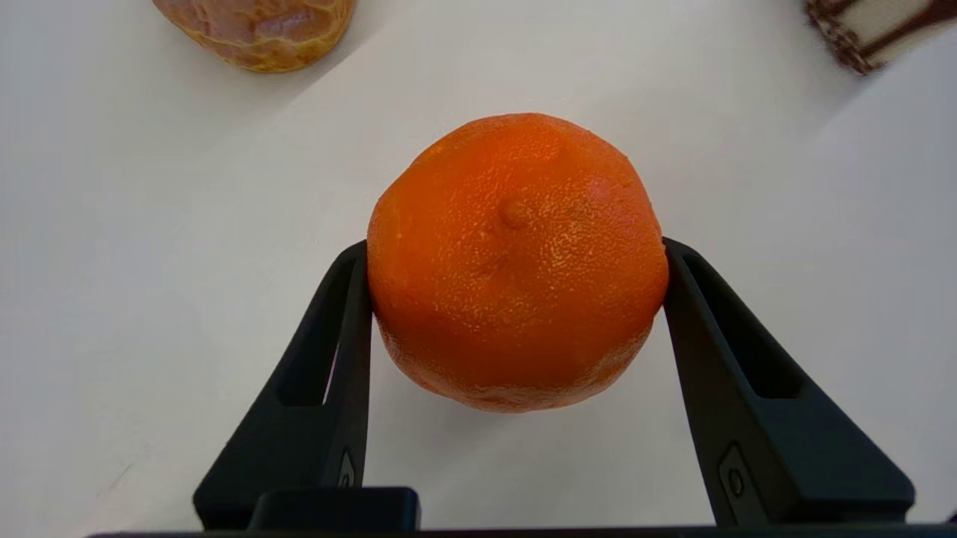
Check whether the orange measures more than 0.03 metres from side to side.
Yep.
The orange — depth?
0.088 metres.
